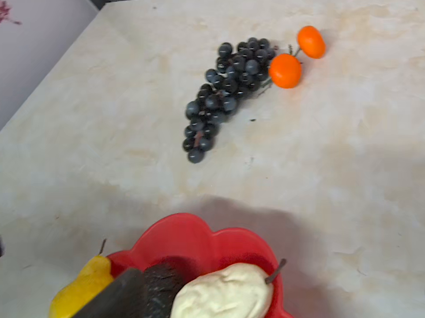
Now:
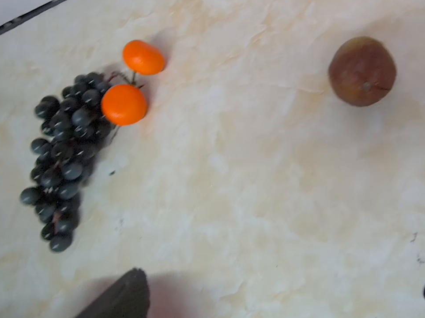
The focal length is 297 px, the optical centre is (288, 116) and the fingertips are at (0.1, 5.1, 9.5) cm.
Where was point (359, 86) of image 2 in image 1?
out of view
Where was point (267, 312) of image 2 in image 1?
[380, 281]
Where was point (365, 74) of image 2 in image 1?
out of view
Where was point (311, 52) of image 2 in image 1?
out of view
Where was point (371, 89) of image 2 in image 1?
out of view
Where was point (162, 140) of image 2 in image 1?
[305, 109]
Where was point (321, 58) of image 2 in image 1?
out of view
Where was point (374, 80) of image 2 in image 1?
out of view
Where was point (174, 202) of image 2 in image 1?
[305, 161]
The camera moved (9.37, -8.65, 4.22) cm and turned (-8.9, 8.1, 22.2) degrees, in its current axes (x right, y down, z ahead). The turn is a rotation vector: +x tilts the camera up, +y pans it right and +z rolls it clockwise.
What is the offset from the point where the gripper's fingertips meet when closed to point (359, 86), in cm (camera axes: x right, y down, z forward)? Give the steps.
Match in image 1: out of view, so can't triangulate
Depth by eye ≈ 22.3 cm
Right of the camera ≈ 5.4 cm
Down from the camera ≈ -2.1 cm
From the fingertips = (right, down, depth) - fingertips = (5.4, -2.1, 22.3) - (0.1, 5.1, 9.5) = (5.3, -7.2, 12.8) cm
Between the fingers? no
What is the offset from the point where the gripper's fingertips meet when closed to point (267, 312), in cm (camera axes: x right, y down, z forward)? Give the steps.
Match in image 1: (380, 281)
Lens distortion: small
Corrected for the turn = (380, 281) rotated by (8.9, -8.1, -22.2) degrees = (374, 187)
Disparity in y = 187 - 312 = -125 px
Pixels from centre = 187 - 116 = 71 px
Depth = (focal length * move down - pixels from centre * move ahead) / disparity = (297 * (-8.65) - 71 * 4.22) / (-125) = (-2569.05 - 299.62) / (-125) = -2868.67 / (-125) = 22.9 cm
Right of the camera ≈ -1.6 cm
Down from the camera ≈ 14.1 cm
From the fingertips = (right, down, depth) - fingertips = (-1.6, 14.1, 22.9) - (0.1, 5.1, 9.5) = (-1.7, 9.0, 13.4) cm
Between the fingers? no
